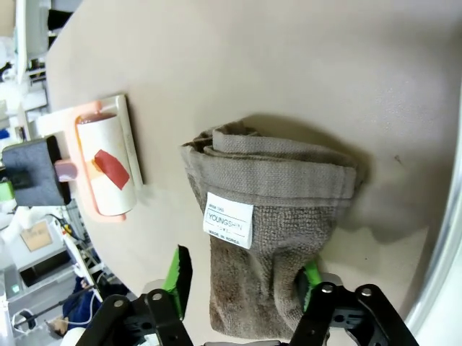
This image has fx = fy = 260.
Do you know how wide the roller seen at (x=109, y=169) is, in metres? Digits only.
0.020
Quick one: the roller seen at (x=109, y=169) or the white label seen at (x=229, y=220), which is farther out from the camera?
roller
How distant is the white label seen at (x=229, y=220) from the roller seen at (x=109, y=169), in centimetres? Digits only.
18.0
